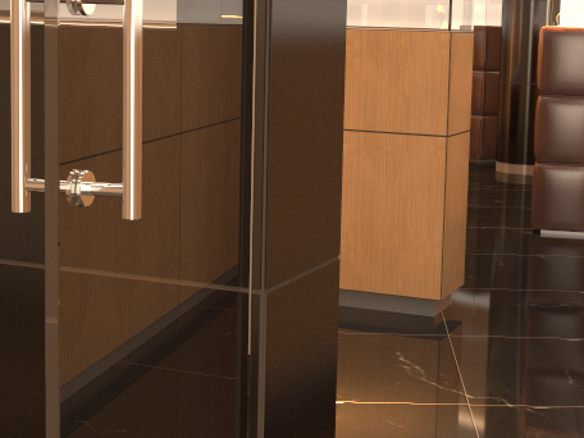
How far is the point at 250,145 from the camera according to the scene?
7.31 ft

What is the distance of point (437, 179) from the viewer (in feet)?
18.4

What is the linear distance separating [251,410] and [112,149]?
3.06 ft

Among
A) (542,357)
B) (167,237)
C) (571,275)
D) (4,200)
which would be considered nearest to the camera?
(167,237)

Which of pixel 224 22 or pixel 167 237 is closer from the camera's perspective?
pixel 167 237

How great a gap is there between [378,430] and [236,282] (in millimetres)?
2135

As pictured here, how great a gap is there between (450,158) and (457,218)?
0.38 m

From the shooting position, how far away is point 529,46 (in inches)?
441

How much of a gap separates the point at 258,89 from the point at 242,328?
0.47 meters

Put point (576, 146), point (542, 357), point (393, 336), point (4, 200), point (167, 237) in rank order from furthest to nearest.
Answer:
point (576, 146)
point (393, 336)
point (542, 357)
point (4, 200)
point (167, 237)

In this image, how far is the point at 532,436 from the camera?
13.6 ft

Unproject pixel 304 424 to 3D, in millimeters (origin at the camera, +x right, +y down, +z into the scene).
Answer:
(29, 453, 2544)

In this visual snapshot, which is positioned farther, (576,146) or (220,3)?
(576,146)

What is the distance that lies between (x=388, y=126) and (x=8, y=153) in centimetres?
338

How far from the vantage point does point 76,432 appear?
152 cm

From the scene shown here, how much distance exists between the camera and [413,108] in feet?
18.4

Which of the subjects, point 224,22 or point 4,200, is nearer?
point 224,22

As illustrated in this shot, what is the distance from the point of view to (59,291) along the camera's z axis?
144 cm

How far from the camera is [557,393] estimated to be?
461 cm

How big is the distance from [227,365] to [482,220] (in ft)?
21.9

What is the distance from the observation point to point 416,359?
506cm

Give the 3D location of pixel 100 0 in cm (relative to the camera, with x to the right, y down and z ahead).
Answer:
(-24, -27, 143)

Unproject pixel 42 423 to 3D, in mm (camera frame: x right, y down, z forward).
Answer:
(-541, 444, 2568)
